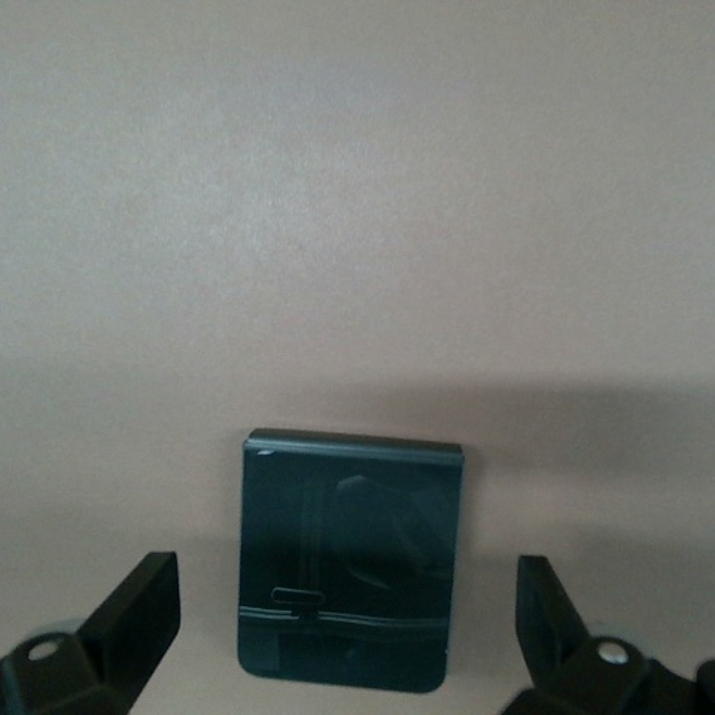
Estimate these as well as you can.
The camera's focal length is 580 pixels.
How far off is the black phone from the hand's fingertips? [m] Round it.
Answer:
0.03
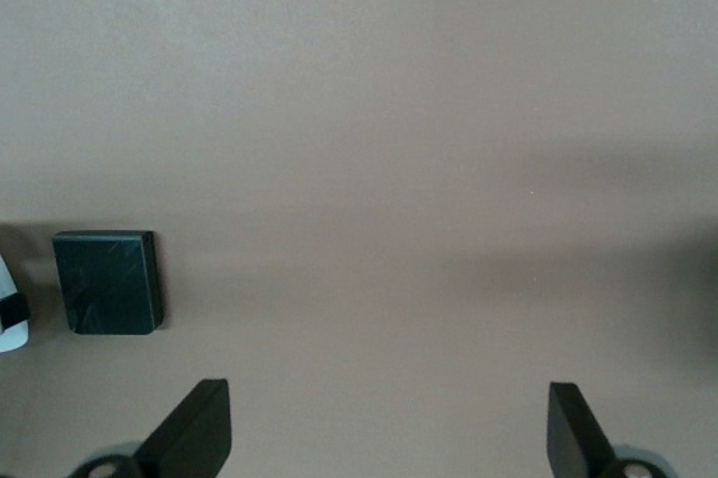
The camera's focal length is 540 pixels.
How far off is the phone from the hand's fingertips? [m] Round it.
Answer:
0.36
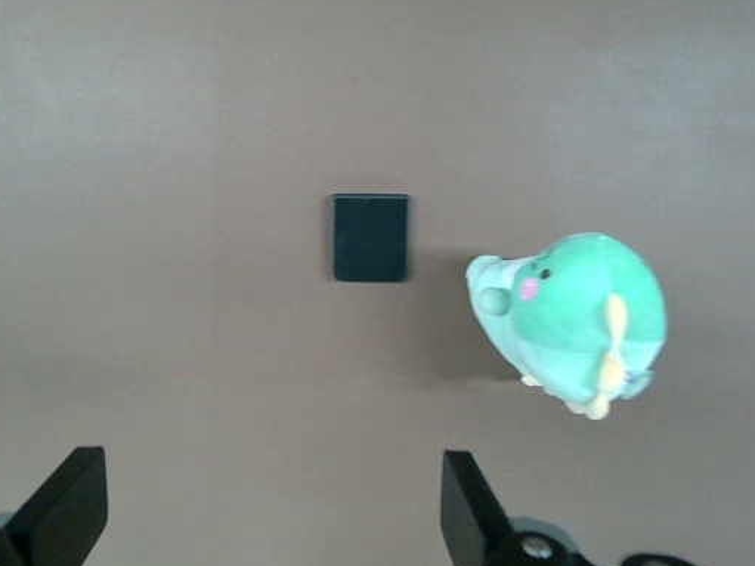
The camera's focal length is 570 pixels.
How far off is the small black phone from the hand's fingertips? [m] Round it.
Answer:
0.41
